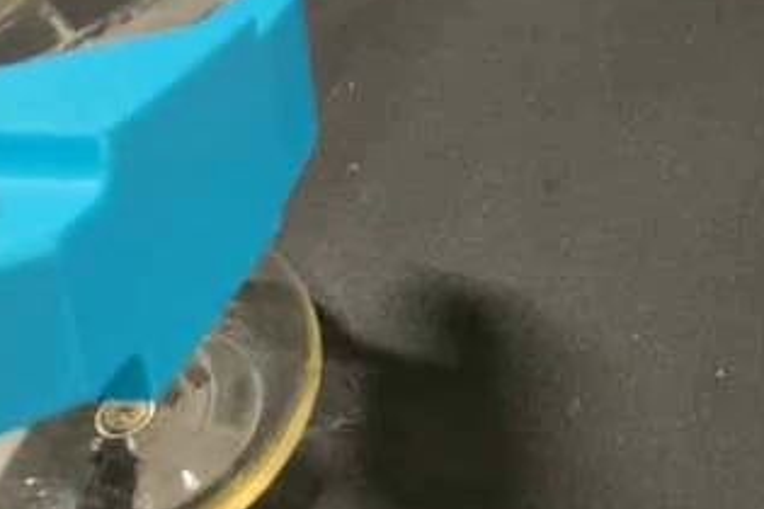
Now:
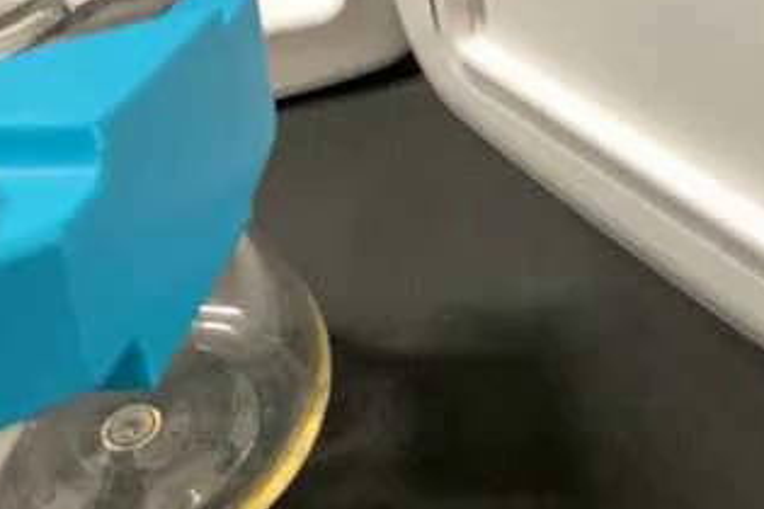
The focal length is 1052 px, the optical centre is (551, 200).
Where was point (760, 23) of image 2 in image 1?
out of view
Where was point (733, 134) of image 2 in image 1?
out of view
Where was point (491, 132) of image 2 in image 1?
out of view
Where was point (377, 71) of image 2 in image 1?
out of view
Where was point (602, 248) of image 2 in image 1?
out of view
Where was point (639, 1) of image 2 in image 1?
out of view
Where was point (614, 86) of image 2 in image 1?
out of view
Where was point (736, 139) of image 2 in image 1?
out of view
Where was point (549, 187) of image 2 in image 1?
out of view
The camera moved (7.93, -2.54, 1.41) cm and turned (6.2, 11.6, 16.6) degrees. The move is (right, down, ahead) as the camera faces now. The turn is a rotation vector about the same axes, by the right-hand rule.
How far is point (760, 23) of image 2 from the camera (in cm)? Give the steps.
Match in image 1: out of view, so can't triangulate
Estimated depth ≈ 19.7 cm
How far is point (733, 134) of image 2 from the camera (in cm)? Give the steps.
Match in image 1: out of view, so can't triangulate
Estimated depth ≈ 22.0 cm
